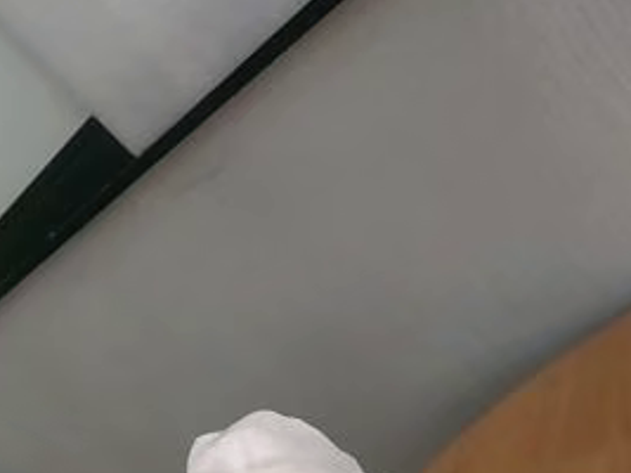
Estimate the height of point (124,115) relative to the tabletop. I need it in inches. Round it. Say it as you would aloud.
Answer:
eleven inches
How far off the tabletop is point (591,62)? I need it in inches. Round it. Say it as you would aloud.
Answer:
five inches
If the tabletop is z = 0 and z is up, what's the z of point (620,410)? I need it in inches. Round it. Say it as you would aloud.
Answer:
zero inches
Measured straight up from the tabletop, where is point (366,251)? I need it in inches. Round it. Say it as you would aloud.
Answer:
four inches
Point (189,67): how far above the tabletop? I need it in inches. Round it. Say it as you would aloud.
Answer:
ten inches
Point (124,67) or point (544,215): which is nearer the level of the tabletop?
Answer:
point (544,215)
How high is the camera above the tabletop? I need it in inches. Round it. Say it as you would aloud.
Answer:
eleven inches
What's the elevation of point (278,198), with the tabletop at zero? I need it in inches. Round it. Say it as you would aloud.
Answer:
six inches
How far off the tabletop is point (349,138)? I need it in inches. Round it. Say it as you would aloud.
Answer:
seven inches
